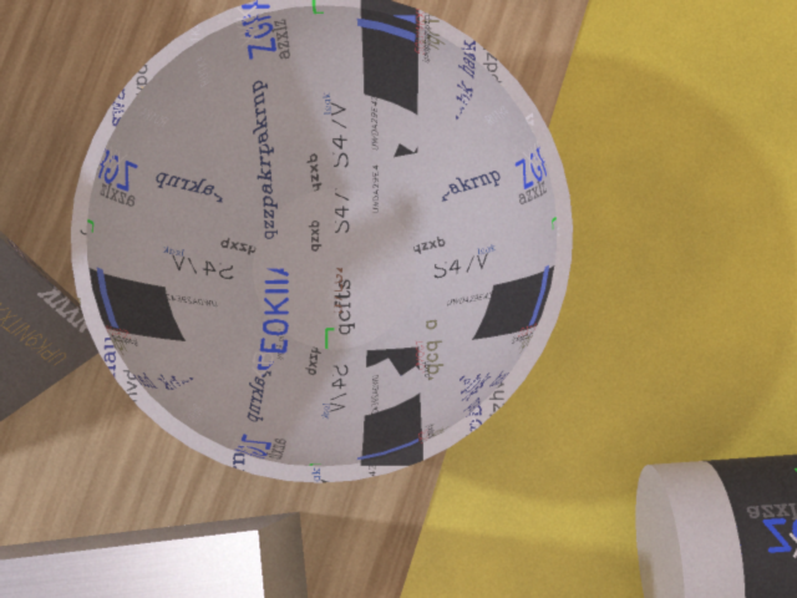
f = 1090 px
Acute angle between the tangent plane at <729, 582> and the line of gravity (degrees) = 80
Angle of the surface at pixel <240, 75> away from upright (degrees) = 28
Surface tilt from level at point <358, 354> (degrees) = 46
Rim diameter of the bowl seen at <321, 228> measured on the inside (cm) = 11.8
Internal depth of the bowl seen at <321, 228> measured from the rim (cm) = 5.5
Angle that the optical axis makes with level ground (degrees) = 81
